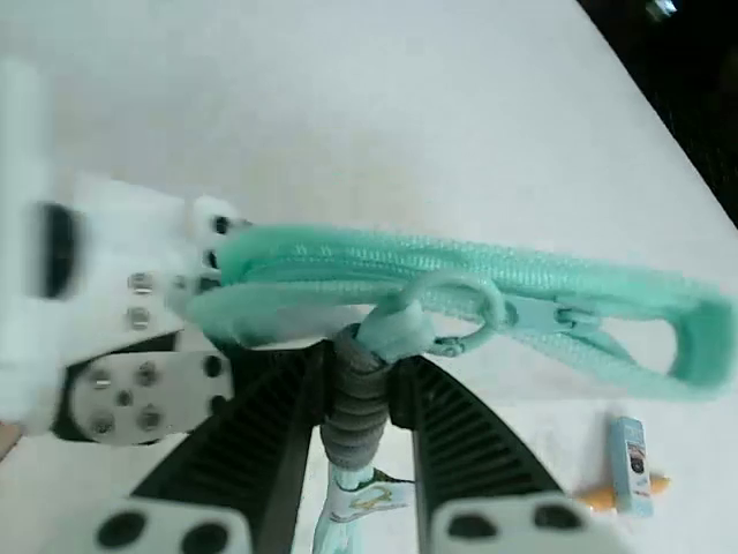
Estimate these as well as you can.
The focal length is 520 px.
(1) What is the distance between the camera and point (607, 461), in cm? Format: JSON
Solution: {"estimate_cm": 34.8}
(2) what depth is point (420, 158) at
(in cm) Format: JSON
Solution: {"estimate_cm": 37.7}
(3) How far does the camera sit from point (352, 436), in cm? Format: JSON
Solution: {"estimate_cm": 13.3}
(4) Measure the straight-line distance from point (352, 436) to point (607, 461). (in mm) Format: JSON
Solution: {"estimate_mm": 279}
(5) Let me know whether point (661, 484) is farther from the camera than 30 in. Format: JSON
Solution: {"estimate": false}
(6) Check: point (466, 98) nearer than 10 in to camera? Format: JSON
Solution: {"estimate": false}
